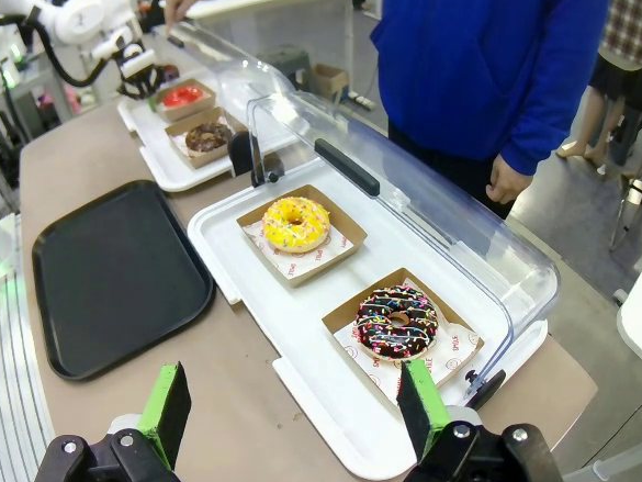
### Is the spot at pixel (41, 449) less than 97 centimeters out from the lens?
yes

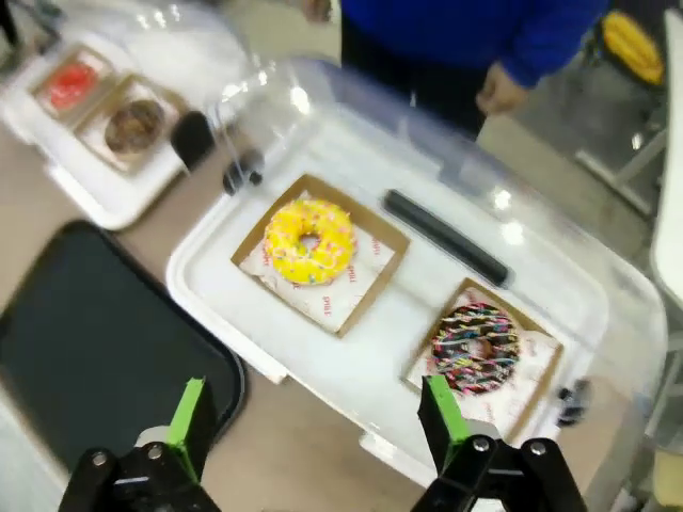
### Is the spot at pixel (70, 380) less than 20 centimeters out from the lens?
no

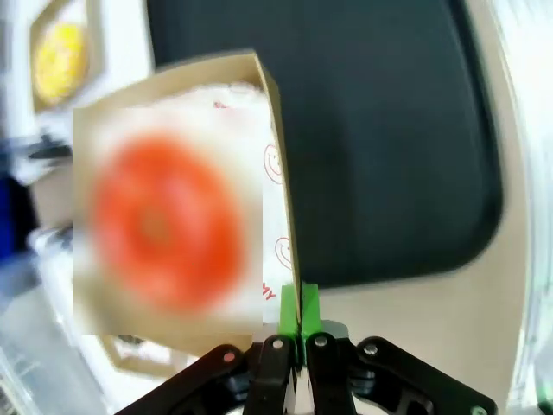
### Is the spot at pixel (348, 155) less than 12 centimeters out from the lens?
no

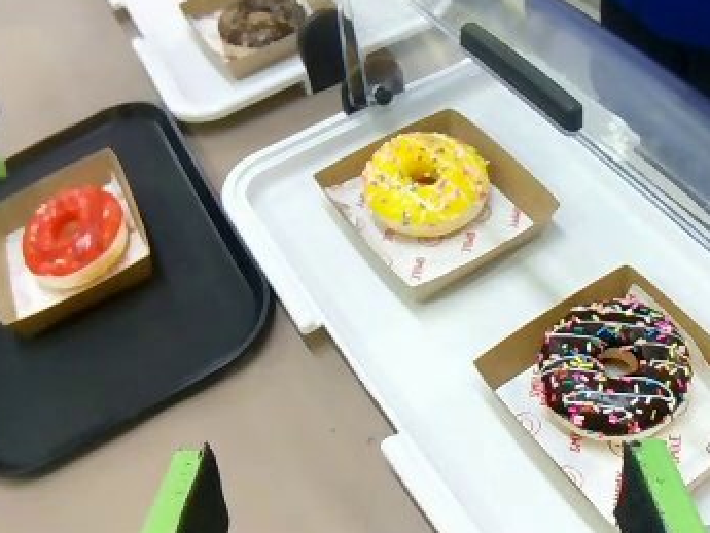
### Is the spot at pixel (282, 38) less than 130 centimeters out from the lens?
yes

